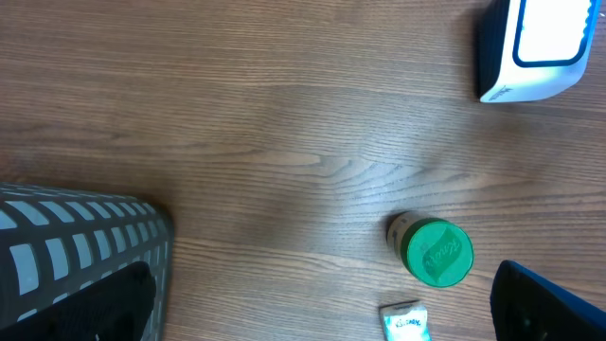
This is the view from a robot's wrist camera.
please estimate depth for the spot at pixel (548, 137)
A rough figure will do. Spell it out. Fifteen inches.
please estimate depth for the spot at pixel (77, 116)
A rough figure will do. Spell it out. Sixteen inches.
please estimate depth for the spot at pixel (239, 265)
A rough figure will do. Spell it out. Fifteen inches.
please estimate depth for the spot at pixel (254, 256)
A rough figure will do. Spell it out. Fifteen inches.
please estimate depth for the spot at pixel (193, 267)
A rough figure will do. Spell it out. Fifteen inches.
